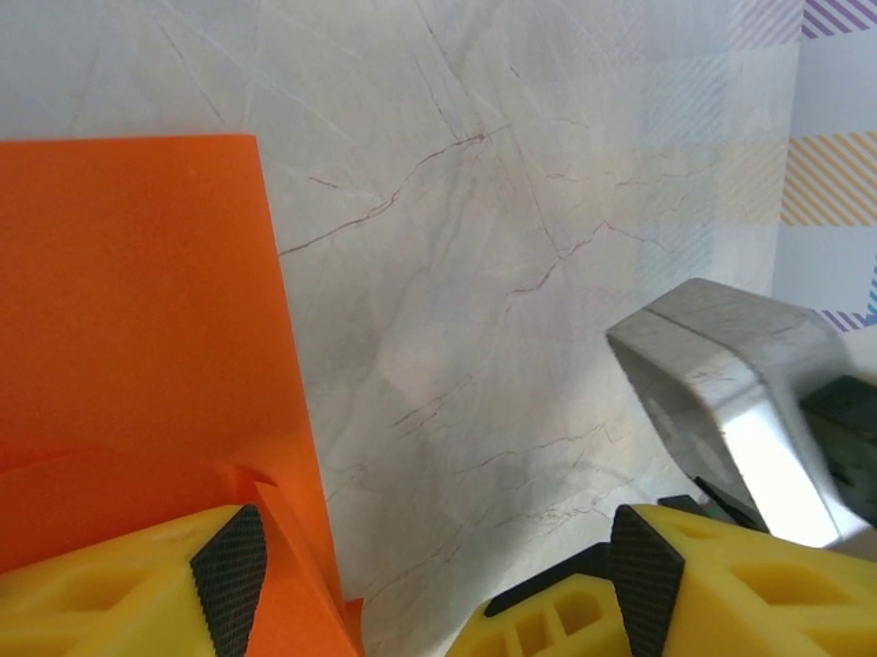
[INFO] left/right shift for the paper seen at 139,315 (millimeters): left: 41
[INFO] Wrist image vertical direction from the tool axis for the paper seen at 139,315: up
[INFO] the paper seen at 139,315 distance to camera (millimeters): 74
